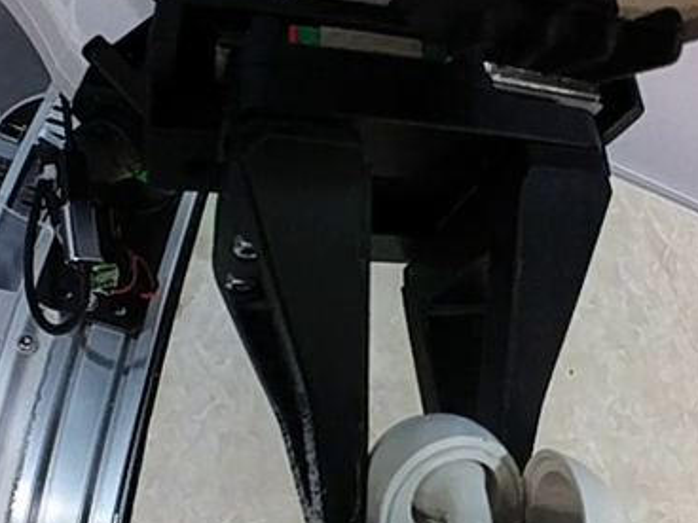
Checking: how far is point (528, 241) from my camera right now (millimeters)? Approximately 108 millimeters.
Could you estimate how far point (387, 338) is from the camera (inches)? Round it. Its depth is about 17 inches.
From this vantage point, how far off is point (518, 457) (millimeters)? That's 108 millimeters.
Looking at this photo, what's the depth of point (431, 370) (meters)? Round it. It's about 0.14 meters away.
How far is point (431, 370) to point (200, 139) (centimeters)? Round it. They're about 7 centimeters apart.
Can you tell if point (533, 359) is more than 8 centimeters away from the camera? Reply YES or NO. YES.
